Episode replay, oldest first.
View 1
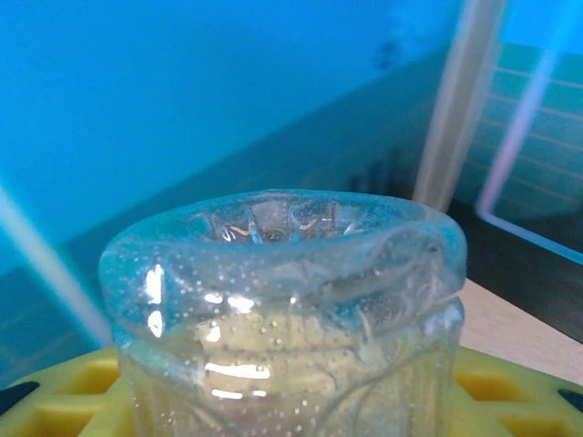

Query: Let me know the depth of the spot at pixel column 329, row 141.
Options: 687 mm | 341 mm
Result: 341 mm
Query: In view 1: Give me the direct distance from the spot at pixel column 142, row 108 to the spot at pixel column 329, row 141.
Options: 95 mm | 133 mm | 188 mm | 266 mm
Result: 188 mm
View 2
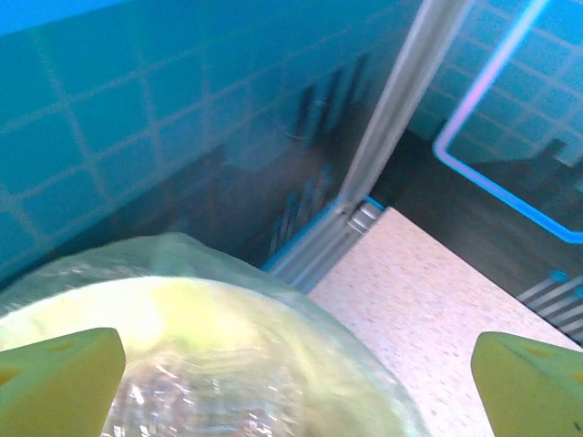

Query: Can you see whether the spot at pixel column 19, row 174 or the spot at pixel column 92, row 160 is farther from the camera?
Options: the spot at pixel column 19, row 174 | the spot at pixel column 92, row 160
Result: the spot at pixel column 92, row 160
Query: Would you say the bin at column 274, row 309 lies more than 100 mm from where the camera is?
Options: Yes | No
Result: Yes
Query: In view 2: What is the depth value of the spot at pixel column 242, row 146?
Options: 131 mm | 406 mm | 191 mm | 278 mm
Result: 278 mm
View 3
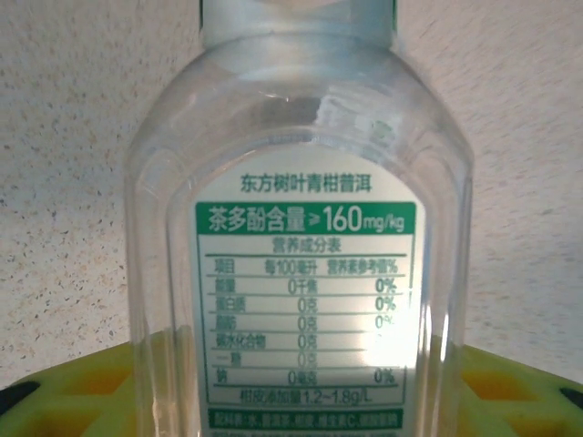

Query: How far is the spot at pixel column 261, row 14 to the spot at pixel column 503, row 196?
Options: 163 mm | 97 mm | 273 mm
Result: 273 mm
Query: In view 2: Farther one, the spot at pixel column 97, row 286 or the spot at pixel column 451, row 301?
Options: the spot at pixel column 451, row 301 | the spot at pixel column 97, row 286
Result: the spot at pixel column 451, row 301
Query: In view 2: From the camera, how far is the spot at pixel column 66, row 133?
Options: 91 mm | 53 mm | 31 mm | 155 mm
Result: 155 mm
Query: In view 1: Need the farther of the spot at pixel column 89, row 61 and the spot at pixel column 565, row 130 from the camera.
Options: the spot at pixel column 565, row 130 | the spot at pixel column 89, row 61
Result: the spot at pixel column 565, row 130
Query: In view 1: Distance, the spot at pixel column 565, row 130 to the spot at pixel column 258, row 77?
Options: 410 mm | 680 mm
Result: 410 mm
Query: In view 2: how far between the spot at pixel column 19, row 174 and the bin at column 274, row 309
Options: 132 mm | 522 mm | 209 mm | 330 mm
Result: 132 mm
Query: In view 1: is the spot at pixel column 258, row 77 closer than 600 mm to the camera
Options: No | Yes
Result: Yes
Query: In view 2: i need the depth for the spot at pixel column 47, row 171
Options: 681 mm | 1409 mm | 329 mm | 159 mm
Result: 159 mm
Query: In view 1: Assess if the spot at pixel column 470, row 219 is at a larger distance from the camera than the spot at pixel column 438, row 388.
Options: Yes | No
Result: Yes
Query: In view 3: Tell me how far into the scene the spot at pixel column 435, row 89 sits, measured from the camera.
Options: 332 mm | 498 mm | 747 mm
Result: 332 mm
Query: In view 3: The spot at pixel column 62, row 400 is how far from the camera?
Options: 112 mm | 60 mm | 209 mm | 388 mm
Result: 60 mm
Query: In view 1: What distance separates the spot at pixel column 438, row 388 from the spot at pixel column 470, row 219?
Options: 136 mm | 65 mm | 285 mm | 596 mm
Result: 596 mm
